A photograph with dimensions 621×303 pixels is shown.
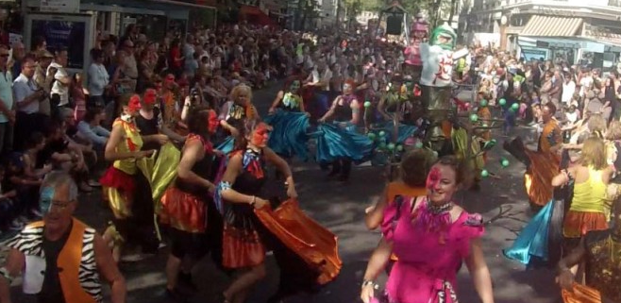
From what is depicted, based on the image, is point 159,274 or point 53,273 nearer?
point 53,273

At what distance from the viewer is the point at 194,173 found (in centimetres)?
681

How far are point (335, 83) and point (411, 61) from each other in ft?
11.5

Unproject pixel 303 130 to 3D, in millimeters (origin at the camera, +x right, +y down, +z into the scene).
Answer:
(-110, -333, 13311)

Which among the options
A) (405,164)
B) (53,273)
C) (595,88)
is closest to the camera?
(53,273)

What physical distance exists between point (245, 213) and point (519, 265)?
3.63 m

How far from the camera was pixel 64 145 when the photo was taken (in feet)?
35.7

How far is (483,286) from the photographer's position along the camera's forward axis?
4.43 metres

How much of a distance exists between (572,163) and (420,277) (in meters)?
4.10

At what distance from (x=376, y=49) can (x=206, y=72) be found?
20259 millimetres

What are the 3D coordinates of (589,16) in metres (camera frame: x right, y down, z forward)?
(14.89, -7.20, 43.39)

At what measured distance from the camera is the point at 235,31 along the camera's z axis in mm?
30136

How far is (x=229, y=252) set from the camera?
647 centimetres

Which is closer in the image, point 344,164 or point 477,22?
point 344,164

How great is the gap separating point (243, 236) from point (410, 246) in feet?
7.32

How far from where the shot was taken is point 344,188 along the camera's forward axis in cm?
1235

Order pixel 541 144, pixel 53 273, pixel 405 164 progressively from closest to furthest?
pixel 53 273 → pixel 405 164 → pixel 541 144

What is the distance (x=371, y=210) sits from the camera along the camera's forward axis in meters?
5.50

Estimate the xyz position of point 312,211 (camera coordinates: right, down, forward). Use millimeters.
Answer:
(34, 776, 10750)

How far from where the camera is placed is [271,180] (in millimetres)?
12547

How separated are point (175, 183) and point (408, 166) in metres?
2.39

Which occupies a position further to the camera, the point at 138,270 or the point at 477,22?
the point at 477,22

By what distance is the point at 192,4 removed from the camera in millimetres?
23649
